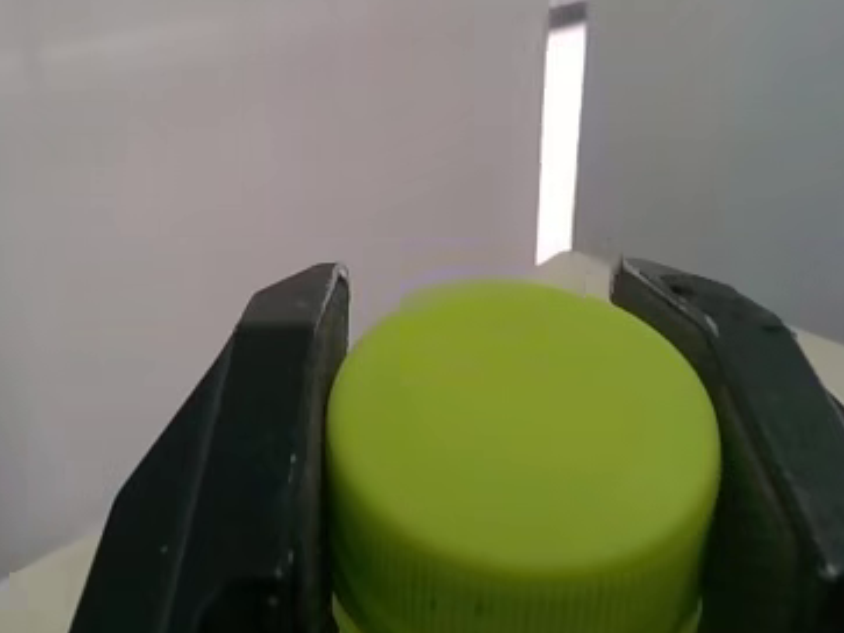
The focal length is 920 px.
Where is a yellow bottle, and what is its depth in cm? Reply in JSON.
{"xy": [526, 443], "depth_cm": 6.8}
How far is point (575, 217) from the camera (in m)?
1.126
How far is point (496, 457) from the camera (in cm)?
6.7
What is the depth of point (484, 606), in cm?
6.2
